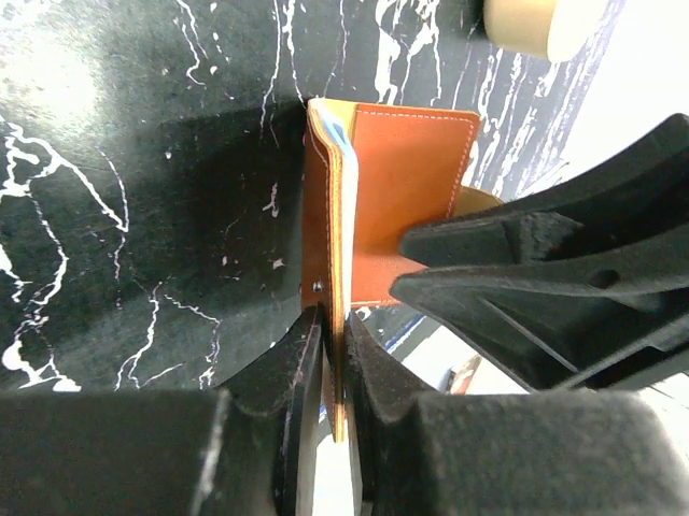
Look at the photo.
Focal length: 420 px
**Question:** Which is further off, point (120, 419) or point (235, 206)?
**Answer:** Point (235, 206).

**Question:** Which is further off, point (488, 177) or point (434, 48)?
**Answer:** Point (488, 177).

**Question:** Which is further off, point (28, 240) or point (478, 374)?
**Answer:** Point (478, 374).

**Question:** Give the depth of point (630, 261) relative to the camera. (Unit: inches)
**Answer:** Its depth is about 5.3 inches.

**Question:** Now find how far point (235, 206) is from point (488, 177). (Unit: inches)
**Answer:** About 12.1 inches, straight-line.

